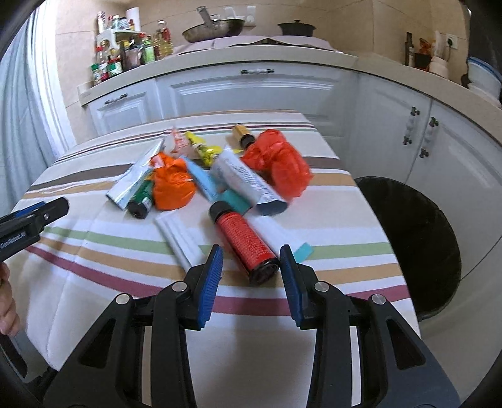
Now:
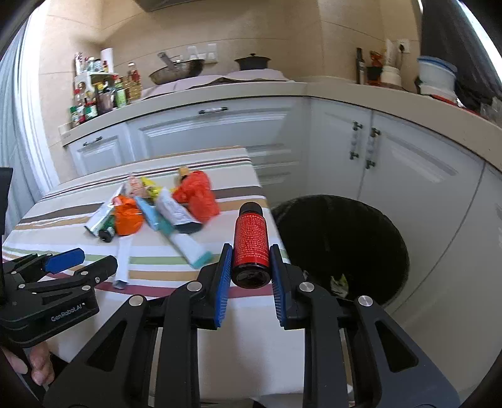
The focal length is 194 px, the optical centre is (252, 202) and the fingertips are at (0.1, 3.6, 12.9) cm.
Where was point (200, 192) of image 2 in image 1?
[292, 157]
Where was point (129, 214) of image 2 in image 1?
[177, 181]
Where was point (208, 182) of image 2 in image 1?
[291, 145]
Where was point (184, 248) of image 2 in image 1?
[269, 236]
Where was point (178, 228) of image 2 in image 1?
[258, 208]
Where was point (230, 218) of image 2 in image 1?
[318, 196]
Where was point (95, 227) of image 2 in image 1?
[122, 196]
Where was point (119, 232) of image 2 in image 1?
[159, 205]
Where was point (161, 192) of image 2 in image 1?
[223, 152]
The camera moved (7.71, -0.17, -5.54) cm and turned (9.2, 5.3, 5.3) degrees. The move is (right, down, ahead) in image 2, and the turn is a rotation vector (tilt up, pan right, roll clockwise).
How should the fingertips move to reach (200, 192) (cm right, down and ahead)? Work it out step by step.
Match in image 1: (292, 157)
Lens distortion: small
With the camera's turn undone = (292, 157) rotated by (-9.2, -5.3, -5.3) degrees = (270, 187)
Parallax in x = 270 - 200 = 70 px
Pixels from centre = 270 - 252 = 18 px
Depth = (focal length · move right - pixels from centre · move ahead) / parallax = (194 · 7.71 - 18 · (-5.54)) / 70 = (1495.74 - (-99.72)) / 70 = 1595.46 / 70 = 22.8 cm
Right of the camera = (x - centre x) · depth / focal length = (200 - 252) · 22.8 / 194 = -6.1 cm
Down from the camera = (y - centre y) · depth / focal length = (192 - 202) · 22.8 / 194 = -1.2 cm
Offset = (right, down, depth) - fingertips = (-6.1, -1.2, 22.8) - (0.1, 3.6, 12.9) = (-6.2, -4.8, 9.9) cm
Would the fingertips close on that exact spot? no
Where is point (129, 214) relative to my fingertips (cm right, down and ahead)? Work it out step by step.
Match in image 1: (177, 181)
Lens distortion: too large to triangulate
Depth by eye ≈ 21.8 cm
Right of the camera ≈ -16.2 cm
Down from the camera ≈ 1.6 cm
Offset = (right, down, depth) - fingertips = (-16.2, 1.6, 21.8) - (0.1, 3.6, 12.9) = (-16.3, -2.0, 8.9) cm
Would the fingertips close on that exact spot? no
